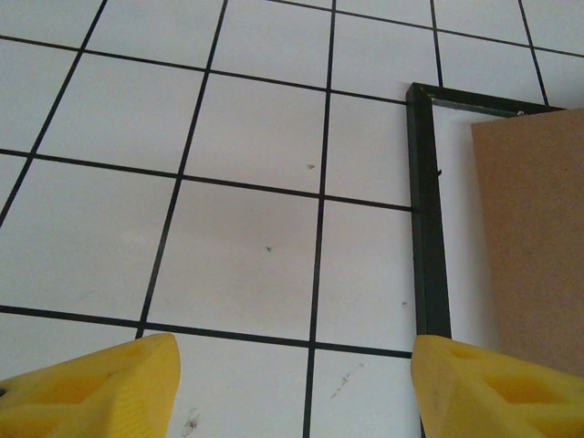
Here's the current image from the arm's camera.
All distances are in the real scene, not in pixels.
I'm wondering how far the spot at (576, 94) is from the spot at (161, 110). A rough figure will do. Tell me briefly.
The distance is about 14 in.
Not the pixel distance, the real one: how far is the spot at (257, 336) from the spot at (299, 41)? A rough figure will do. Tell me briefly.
Roughly 10 in.
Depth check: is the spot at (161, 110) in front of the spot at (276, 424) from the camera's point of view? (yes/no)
No
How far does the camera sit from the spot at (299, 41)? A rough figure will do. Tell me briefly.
It's 12 in away.
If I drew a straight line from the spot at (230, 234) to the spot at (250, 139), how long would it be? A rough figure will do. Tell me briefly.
It comes to 3 in.
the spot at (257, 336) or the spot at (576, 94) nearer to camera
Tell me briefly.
That would be the spot at (257, 336).
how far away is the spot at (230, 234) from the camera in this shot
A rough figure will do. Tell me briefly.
Depth: 9 in.
